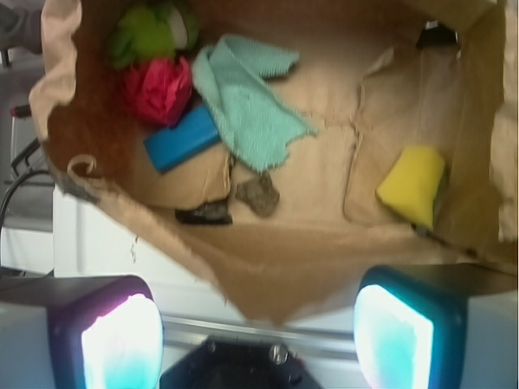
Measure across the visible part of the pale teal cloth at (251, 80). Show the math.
Actual size ≈ 10.4 cm
Edges: (228, 35), (287, 149)
Apparent size = √((287 − 228)² + (149 − 35)²) = 128 px
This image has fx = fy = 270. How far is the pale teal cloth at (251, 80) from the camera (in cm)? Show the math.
Depth = focal length × actual size ÷ apparent size = 270 × 10.4 ÷ 128 = 21.9 cm
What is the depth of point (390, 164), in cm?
22.9
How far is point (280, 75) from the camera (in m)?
0.24
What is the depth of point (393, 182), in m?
0.21
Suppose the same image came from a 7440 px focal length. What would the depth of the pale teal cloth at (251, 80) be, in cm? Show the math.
Depth = focal length × actual size ÷ apparent size = 7440 × 10.4 ÷ 128 = 604.5 cm
